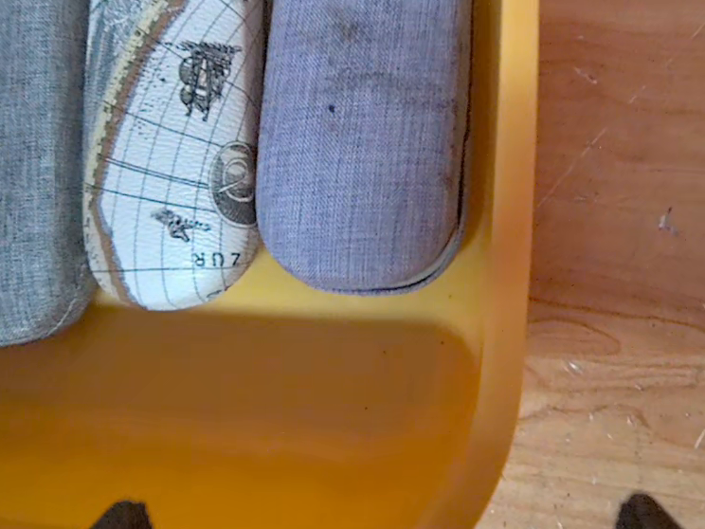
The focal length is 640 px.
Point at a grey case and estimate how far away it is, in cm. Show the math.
Pixel: (362, 130)
Edges: (271, 28), (469, 38)
Span in the image = sqrt((469 - 271)^2 + (38 - 28)^2) = 198 px
True span ≈ 6.0 cm
Depth = focal length * true span / span in the image = 640 * 6.0 / 198 = 19.4 cm
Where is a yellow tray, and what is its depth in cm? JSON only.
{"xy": [305, 423], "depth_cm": 20.0}
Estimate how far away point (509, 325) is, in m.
0.126
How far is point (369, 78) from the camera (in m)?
0.180
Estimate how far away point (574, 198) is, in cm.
19.8
